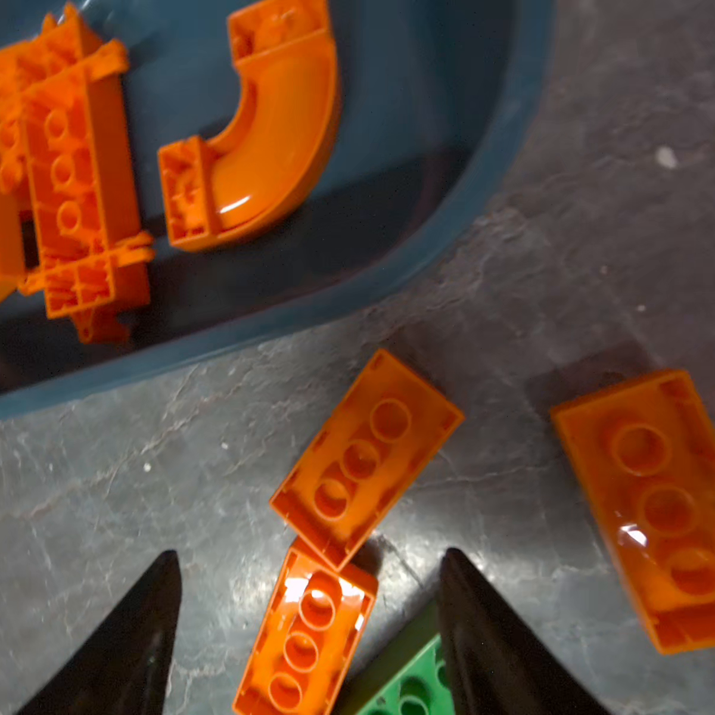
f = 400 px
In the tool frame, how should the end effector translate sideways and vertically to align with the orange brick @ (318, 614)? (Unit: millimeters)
4 mm to the right, 49 mm down
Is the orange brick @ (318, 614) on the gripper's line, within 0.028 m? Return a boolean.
False
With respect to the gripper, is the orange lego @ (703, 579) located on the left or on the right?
Right
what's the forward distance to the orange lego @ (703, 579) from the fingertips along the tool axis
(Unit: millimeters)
6 mm
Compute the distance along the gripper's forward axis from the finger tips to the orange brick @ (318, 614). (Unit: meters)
0.023 m
